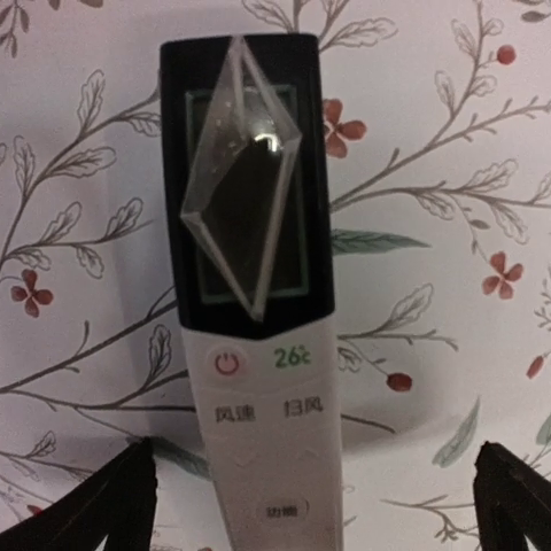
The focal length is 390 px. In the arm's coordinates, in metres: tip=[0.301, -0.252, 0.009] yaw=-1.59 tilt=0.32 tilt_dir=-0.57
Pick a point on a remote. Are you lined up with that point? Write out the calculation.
Remote: pixel (260, 379)
Going straight down, the gripper lands at: (315, 469)
Offset right in the image: about -0.014 m
Offset up in the image: about 0.036 m
Image right, in the arm's axes = (cos(yaw), sin(yaw)) = (cos(-1.59), sin(-1.59)) = (-0.019, -1.000)
Image up, in the arm's axes = (-sin(yaw), cos(yaw)) = (1.000, -0.019)
Move = offset right * image right + offset up * image up = -0.014 * (-0.019, -1.000) + 0.036 * (1.000, -0.019) = (0.036, 0.013) m
New position = tip + move = (0.301, -0.252) + (0.036, 0.013) = (0.337, -0.239) m
Distance to move = sqrt(0.036^2 + 0.013^2) = 0.038 m
Lined up (within 0.02 m)? 0.038 >= 0.02, so no
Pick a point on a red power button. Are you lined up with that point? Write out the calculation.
Red power button: pixel (225, 365)
Going straight down, the gripper lands at: (315, 469)
Offset right in the image: about -0.020 m
Offset up in the image: about 0.039 m
Image right, in the arm's axes = (cos(yaw), sin(yaw)) = (cos(-1.59), sin(-1.59)) = (-0.019, -1.000)
Image up, in the arm's axes = (-sin(yaw), cos(yaw)) = (1.000, -0.019)
Move = offset right * image right + offset up * image up = -0.020 * (-0.019, -1.000) + 0.039 * (1.000, -0.019) = (0.039, 0.019) m
New position = tip + move = (0.301, -0.252) + (0.039, 0.019) = (0.340, -0.233) m
Distance to move = sqrt(0.039^2 + 0.019^2) = 0.043 m
Lined up (within 0.02 m)? 0.043 >= 0.02, so no
